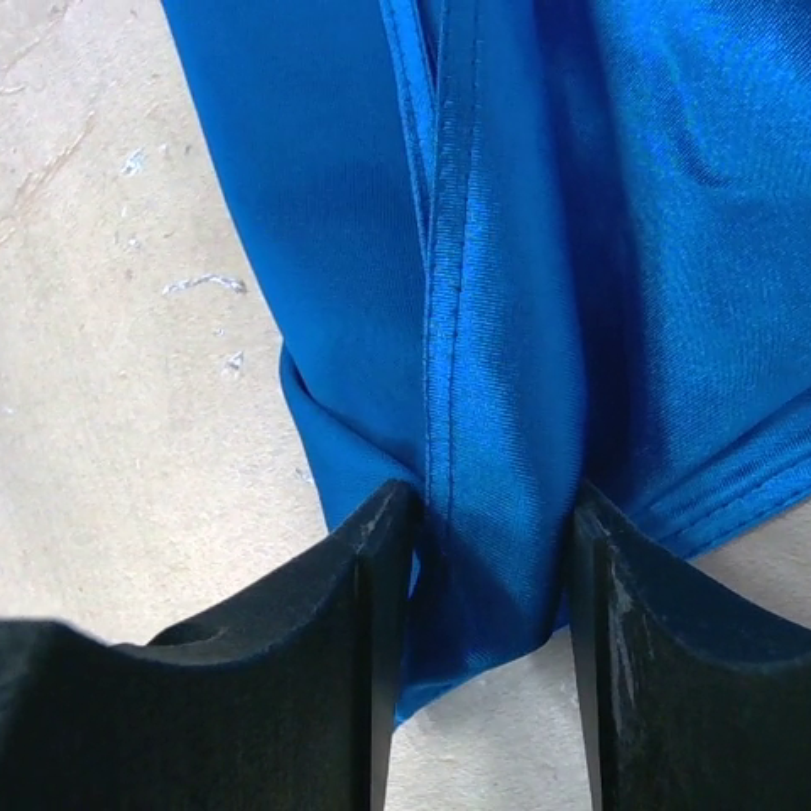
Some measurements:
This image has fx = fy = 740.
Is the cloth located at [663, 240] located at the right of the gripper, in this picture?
yes
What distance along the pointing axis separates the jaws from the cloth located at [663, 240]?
approx. 0.033 m
